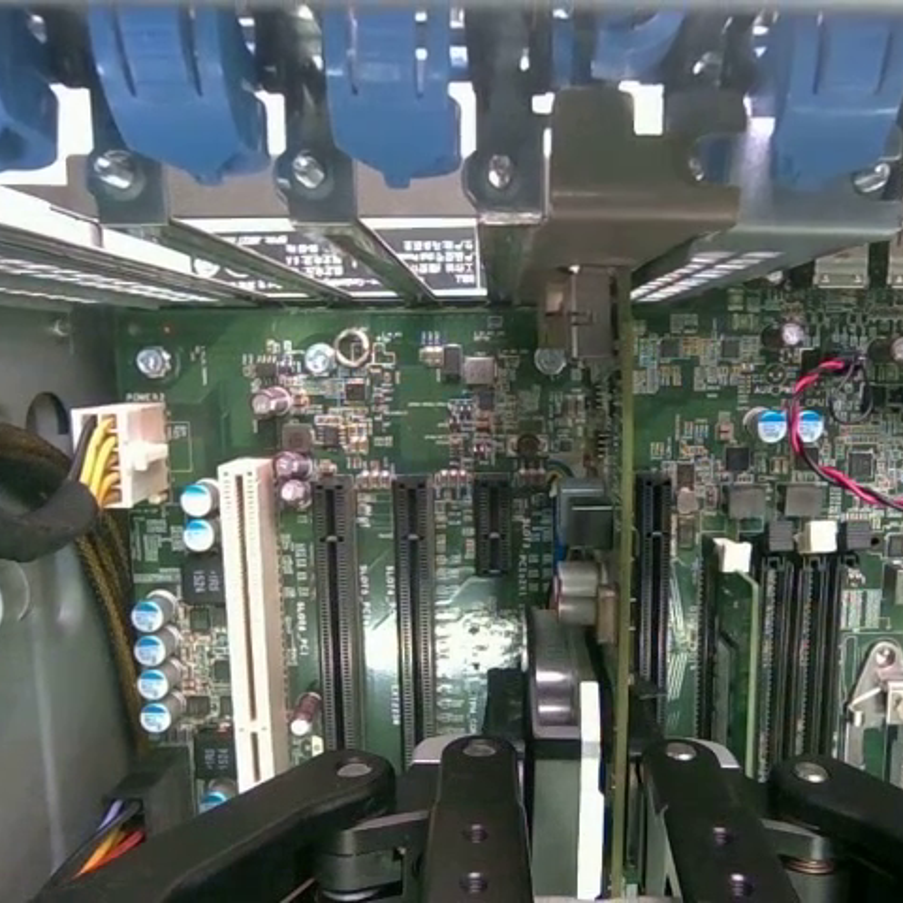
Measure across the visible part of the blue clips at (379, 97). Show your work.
Physical size: about 1.1 cm
Endpoints: (330, 102), (446, 91)
Apparent size = sqrt((446 - 330)^2 + (102 - 91)^2) = 117 px
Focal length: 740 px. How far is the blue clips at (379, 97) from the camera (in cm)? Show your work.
Distance = focal length * physical size / apparent size = 740 * 1.1 / 117 = 7.0 cm
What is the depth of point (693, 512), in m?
0.197
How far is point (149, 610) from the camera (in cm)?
18.7
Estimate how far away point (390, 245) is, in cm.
10.1
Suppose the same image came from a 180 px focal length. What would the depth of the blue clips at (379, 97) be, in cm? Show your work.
Distance = focal length * physical size / apparent size = 180 * 1.1 / 117 = 1.7 cm
